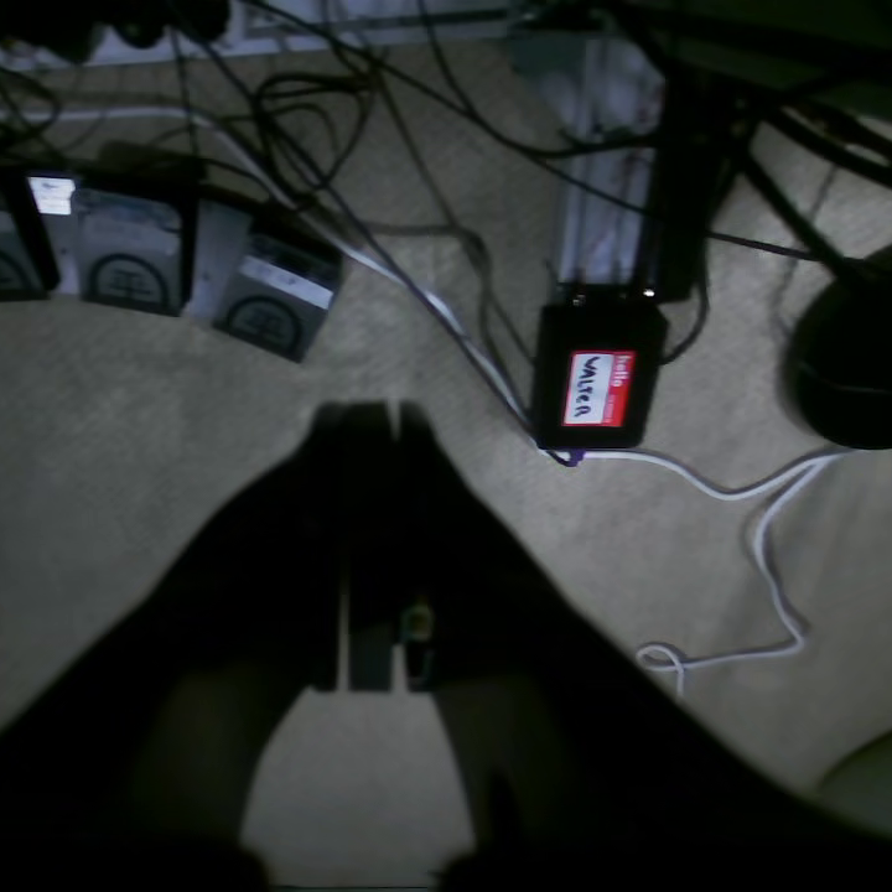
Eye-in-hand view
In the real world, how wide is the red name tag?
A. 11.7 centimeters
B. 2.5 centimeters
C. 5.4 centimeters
C.
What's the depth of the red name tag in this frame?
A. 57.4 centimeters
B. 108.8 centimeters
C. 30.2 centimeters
A.
